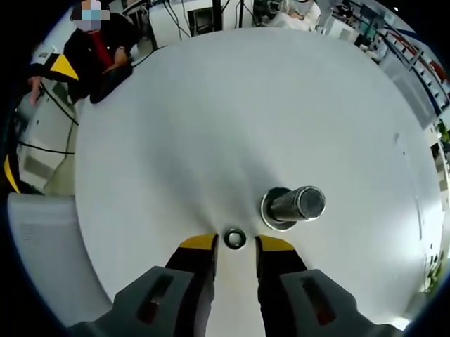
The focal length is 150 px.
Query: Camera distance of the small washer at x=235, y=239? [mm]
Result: 122
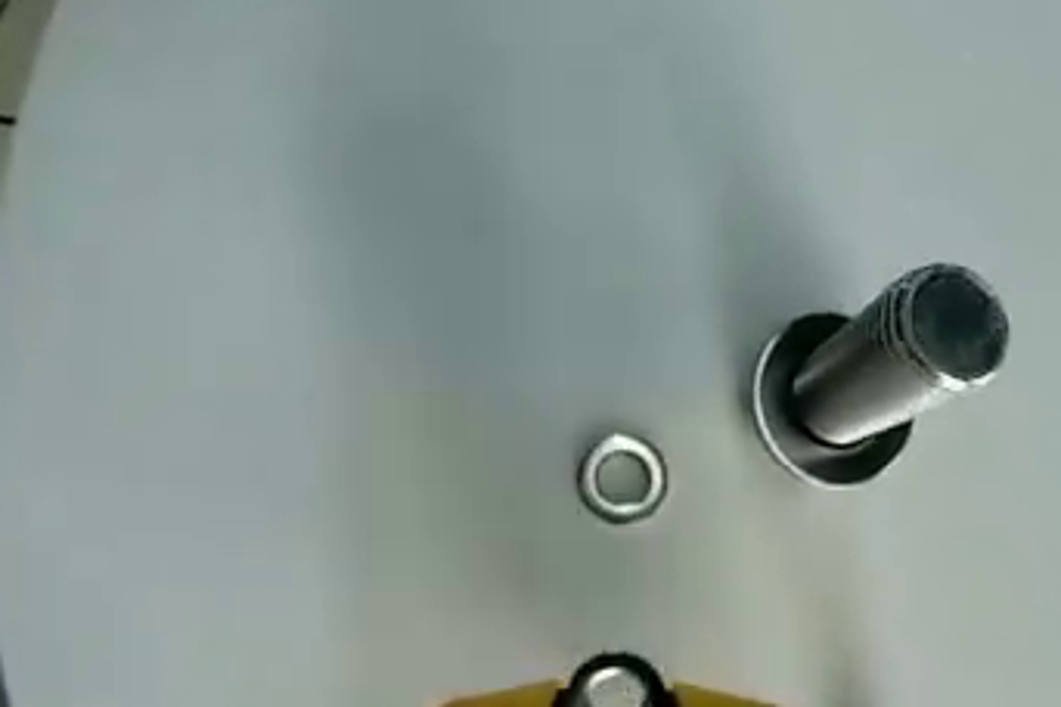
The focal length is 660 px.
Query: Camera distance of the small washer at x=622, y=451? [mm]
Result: 143
